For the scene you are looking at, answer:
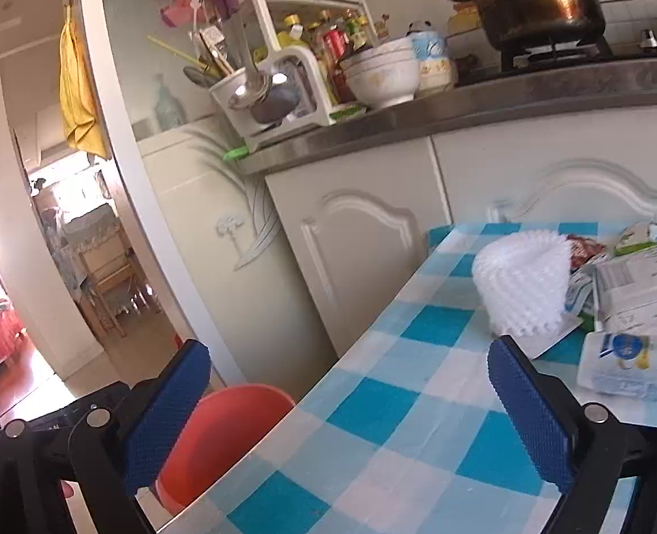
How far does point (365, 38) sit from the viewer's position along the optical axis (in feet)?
2.30

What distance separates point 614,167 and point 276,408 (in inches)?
21.80

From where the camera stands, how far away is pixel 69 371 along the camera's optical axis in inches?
77.52

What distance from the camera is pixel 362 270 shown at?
705 millimetres

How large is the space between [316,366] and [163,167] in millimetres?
675

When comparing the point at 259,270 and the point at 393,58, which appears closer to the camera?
the point at 393,58

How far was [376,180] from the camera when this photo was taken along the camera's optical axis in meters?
0.57

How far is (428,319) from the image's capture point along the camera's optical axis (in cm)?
33.6

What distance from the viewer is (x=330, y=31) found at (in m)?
0.62

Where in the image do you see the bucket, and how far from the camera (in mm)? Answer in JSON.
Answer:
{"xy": [225, 425], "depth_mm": 475}

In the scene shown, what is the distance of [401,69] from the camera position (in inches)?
18.55

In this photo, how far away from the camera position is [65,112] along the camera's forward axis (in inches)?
22.77

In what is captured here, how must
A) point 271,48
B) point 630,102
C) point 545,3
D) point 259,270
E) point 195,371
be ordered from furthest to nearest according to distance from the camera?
point 259,270, point 271,48, point 545,3, point 630,102, point 195,371

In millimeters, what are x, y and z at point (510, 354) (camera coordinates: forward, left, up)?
(94, -55, -28)

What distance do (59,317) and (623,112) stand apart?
2.87m

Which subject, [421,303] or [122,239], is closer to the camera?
[421,303]

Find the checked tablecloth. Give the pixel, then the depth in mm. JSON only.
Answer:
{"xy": [407, 437], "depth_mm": 222}

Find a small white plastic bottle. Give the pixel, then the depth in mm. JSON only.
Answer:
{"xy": [640, 368], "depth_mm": 143}

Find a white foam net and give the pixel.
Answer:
(521, 289)

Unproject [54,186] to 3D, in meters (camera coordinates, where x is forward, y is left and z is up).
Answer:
(2.620, 2.755, 0.738)

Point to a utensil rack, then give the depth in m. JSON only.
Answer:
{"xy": [282, 67], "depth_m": 0.564}

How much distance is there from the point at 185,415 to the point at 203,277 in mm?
704
